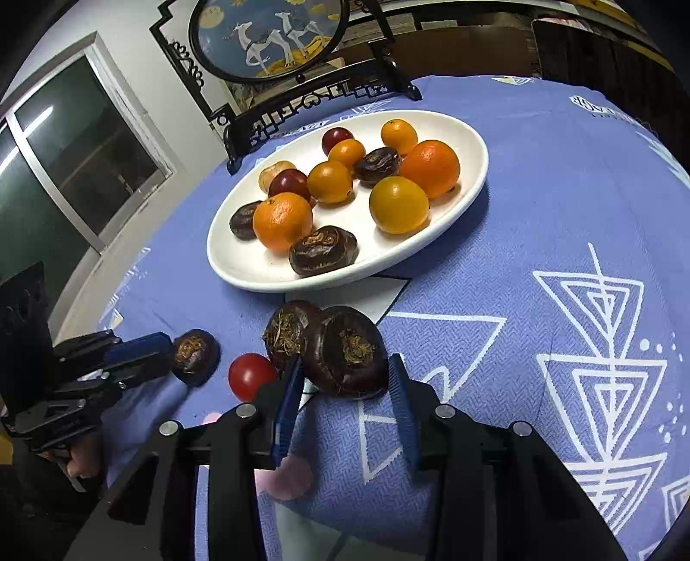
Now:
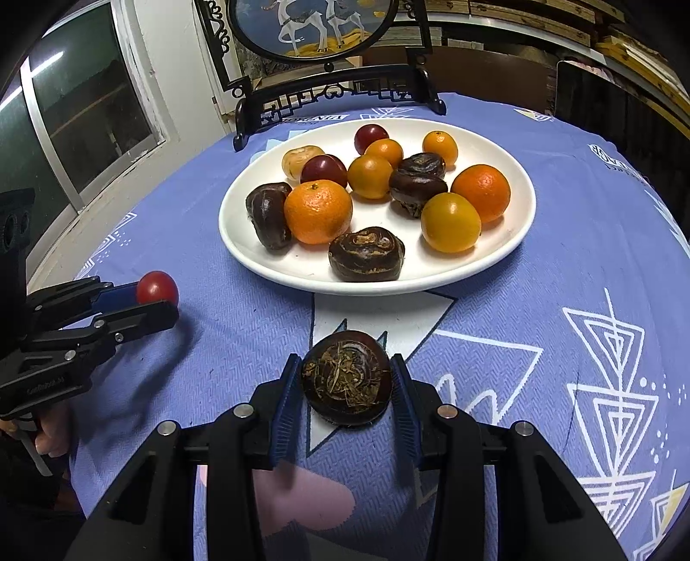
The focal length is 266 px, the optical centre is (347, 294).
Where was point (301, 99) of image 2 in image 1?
[282, 115]
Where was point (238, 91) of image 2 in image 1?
[222, 119]
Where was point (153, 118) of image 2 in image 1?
[156, 155]
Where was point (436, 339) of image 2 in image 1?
[389, 321]
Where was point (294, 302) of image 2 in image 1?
[270, 303]
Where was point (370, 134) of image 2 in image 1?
[333, 138]
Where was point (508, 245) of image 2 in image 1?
[450, 214]
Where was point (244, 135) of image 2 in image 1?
[236, 158]
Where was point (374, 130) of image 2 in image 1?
[337, 133]
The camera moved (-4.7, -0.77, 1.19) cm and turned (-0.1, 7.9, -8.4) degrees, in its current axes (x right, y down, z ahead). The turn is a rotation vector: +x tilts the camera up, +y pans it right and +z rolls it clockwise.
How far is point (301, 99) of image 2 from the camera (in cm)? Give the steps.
Same point in image 1: (282, 115)
Lens distortion: too large to triangulate
Estimated depth ≈ 40.4 cm
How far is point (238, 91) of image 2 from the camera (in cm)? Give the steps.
Same point in image 1: (222, 119)
Lens distortion: too large to triangulate
Estimated depth ≈ 37.1 cm
